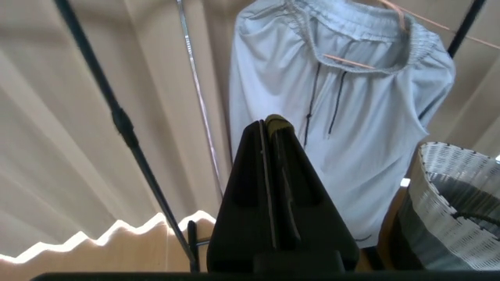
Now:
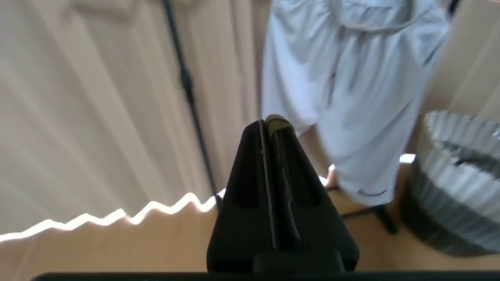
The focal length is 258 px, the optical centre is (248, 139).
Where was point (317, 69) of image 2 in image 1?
[292, 102]
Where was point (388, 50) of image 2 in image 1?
[376, 94]
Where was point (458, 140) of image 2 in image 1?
[457, 174]
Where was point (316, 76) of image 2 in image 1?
[291, 110]
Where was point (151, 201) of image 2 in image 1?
[116, 224]
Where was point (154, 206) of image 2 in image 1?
[120, 229]
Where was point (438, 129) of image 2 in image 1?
[434, 161]
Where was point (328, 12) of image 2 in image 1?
[302, 41]
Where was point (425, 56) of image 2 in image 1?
[421, 108]
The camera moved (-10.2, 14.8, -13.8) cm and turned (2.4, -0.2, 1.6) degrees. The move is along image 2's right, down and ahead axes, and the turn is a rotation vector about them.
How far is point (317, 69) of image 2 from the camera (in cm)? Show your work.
In image 1: (292, 102)
Lens distortion: small
With the camera's turn undone = (292, 102) rotated by (-2.4, 0.2, -1.6) degrees = (292, 112)
Disparity in y = 112 - 69 = 43 px
Pixels from centre = 112 - 139 = -27 px
Depth = (focal length * move down - pixels from centre * move ahead) / disparity = (258 * 14.8 - (-27) * (-13.8)) / 43 = (3818.4 - 372.6) / 43 = 3445.8 / 43 = 80.1 cm
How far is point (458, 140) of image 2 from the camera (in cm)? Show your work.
In image 1: (457, 174)
Lens distortion: small
With the camera's turn undone = (457, 174) rotated by (-2.4, 0.2, -1.6) degrees = (461, 179)
Disparity in y = 179 - 140 = 39 px
Pixels from centre = 179 - 139 = 40 px
Depth = (focal length * move down - pixels from centre * move ahead) / disparity = (258 * 14.8 - 40 * (-13.8)) / 39 = (3818.4 - (-552)) / 39 = 4370.4 / 39 = 112.1 cm
